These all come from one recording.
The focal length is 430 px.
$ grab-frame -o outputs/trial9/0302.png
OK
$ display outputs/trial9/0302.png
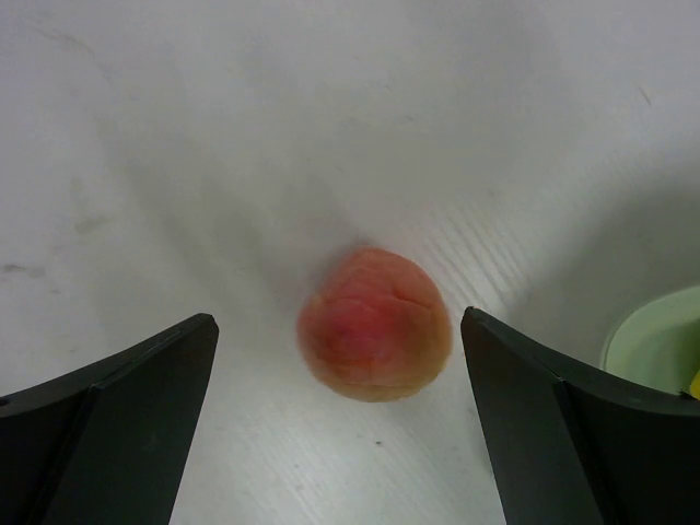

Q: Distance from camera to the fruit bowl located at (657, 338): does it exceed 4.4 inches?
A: Yes
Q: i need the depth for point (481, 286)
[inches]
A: 8.3
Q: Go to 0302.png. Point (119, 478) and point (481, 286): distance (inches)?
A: 6.6
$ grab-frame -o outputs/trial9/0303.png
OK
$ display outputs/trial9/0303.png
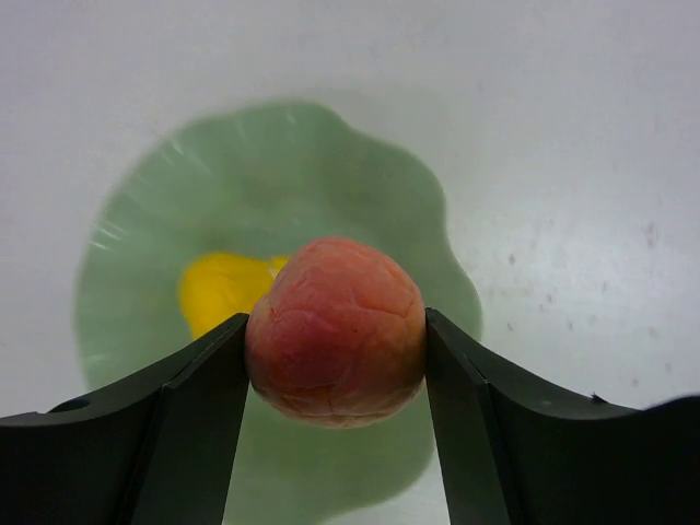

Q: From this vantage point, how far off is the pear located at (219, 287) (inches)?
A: 9.4
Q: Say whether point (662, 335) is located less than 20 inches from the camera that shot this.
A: Yes
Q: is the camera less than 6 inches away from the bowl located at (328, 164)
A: No
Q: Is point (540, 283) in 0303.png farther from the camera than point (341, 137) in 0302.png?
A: Yes
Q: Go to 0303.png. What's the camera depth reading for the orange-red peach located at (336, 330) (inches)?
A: 4.6
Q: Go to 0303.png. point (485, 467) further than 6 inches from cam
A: No
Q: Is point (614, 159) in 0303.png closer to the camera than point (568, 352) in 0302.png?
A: No
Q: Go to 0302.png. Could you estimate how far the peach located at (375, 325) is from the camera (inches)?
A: 6.9
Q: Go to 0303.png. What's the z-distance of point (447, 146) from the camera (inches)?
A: 10.9
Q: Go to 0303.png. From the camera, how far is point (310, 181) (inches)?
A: 10.4
